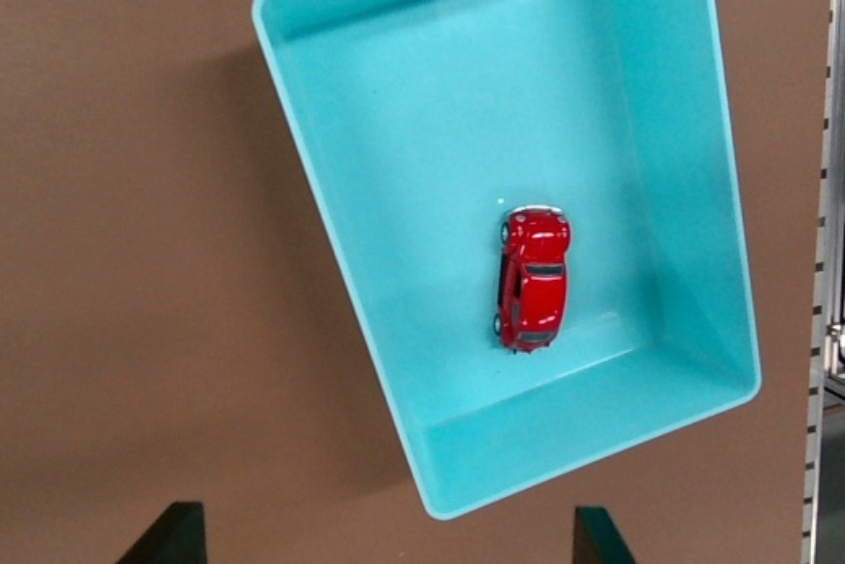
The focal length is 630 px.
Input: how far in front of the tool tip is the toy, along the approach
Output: Roughly 28.6 cm ahead of the tips.
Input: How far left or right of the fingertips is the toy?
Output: Probably 8.3 cm to the right.
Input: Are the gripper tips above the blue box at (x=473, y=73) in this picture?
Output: No.
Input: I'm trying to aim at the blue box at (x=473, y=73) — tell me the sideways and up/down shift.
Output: That's 3.9 cm to the right and 17.5 cm up.
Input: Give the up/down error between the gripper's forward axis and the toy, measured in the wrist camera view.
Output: That's 6.9 cm up, gripper frame.
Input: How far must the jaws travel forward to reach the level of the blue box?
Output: About 28.1 cm, forward only.
